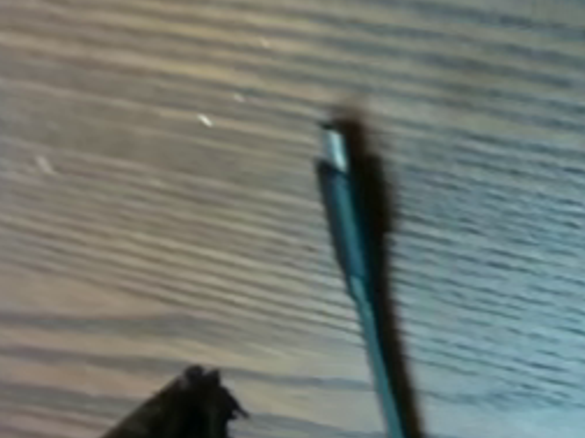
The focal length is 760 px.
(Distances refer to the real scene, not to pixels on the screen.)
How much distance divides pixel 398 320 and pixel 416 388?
1.6 centimetres

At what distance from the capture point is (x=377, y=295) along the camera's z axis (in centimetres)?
14.9

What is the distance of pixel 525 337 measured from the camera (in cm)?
13.8

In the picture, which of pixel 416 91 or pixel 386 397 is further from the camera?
pixel 386 397

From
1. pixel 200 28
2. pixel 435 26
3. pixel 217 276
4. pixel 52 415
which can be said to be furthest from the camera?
pixel 52 415

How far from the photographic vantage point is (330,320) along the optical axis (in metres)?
0.157

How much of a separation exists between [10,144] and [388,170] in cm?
8.5

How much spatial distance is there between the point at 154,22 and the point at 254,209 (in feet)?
0.131

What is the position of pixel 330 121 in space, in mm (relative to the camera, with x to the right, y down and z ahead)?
(7, -18, 136)

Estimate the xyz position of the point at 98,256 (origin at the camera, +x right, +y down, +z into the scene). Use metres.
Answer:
(-0.040, 0.007, 0.177)

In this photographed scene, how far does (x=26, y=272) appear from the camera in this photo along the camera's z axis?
0.189 meters

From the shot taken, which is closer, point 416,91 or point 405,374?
point 416,91

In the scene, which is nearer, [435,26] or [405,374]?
[435,26]

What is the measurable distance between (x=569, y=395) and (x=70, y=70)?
0.379 ft

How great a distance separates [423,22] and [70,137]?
8.0cm

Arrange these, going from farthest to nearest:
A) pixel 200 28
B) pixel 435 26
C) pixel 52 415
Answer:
1. pixel 52 415
2. pixel 200 28
3. pixel 435 26

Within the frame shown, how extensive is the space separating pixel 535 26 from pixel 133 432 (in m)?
0.080

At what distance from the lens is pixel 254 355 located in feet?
0.560

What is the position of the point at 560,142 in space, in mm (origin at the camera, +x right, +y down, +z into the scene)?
(44, -12, 119)

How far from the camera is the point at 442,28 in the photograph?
0.119m

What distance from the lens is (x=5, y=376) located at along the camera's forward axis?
21.0 cm

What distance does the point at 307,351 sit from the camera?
0.536 feet

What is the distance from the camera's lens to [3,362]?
0.681 feet
